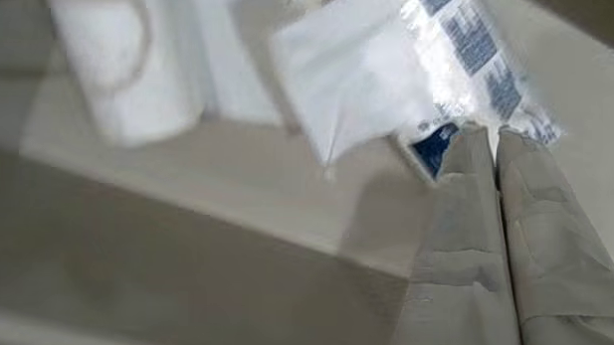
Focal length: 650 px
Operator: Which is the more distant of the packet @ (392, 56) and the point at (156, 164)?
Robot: The point at (156, 164) sits farther back.
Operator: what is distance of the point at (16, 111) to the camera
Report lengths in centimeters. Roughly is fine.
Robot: Its depth is about 44 cm.
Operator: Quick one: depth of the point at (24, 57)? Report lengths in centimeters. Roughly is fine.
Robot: I'd say 42 cm.
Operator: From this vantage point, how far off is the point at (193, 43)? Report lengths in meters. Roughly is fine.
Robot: Somewhere near 0.42 m.
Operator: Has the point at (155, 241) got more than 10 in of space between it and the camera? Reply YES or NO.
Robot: YES.
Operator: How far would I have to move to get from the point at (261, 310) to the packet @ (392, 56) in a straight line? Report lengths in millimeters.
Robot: Somewhere around 174 mm.
